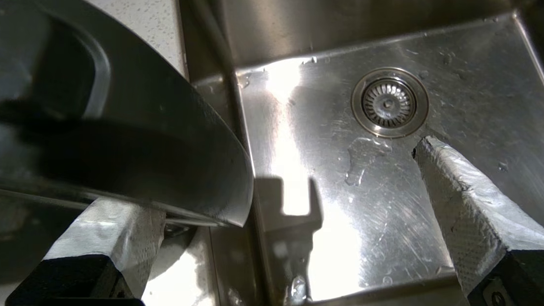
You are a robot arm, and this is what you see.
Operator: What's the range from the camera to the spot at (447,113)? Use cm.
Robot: The camera is 47.8 cm from the spot at (447,113).
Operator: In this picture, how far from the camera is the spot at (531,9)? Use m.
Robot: 0.474 m.
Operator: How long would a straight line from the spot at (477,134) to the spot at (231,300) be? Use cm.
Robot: ~42.0 cm
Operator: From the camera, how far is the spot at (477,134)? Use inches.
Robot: I'd say 18.4 in.
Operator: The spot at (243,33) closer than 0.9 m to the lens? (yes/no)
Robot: yes
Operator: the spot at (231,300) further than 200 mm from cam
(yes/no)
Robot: yes
